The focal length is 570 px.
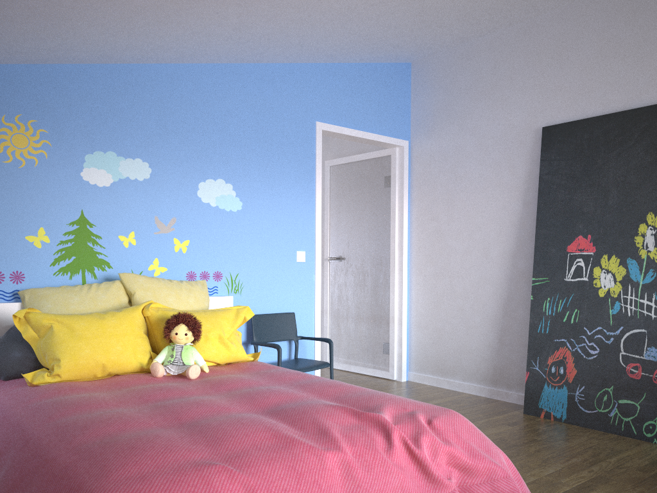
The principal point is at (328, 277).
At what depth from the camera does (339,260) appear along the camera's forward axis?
18.2ft

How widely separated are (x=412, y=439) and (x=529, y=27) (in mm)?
3408

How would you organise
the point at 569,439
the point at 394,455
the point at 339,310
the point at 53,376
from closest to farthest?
the point at 394,455 → the point at 53,376 → the point at 569,439 → the point at 339,310

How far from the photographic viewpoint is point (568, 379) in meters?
3.72

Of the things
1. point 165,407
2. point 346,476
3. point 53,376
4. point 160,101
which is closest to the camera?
point 346,476

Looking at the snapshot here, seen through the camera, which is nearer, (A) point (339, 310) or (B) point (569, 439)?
(B) point (569, 439)

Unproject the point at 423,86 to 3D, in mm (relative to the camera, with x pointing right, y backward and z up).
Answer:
(827, -4929, 1660)

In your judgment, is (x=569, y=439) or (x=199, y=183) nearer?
(x=569, y=439)

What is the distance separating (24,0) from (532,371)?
3563 millimetres

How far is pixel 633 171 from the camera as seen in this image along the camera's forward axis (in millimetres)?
3521

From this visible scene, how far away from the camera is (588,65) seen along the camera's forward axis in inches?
150

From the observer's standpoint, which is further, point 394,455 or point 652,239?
point 652,239

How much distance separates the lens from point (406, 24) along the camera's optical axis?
3686 millimetres

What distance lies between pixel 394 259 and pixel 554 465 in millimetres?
2472

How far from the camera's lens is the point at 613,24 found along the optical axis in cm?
368

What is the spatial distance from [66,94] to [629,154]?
11.1 feet

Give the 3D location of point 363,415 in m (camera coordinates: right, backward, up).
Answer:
(0.13, -2.08, -0.50)

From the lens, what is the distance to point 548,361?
3.84 metres

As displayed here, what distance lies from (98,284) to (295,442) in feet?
6.10

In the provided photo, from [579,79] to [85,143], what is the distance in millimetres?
3217

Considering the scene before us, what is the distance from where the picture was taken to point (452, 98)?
4687mm

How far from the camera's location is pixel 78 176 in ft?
10.8

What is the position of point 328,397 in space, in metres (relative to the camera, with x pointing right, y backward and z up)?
(0.00, -2.42, -0.51)
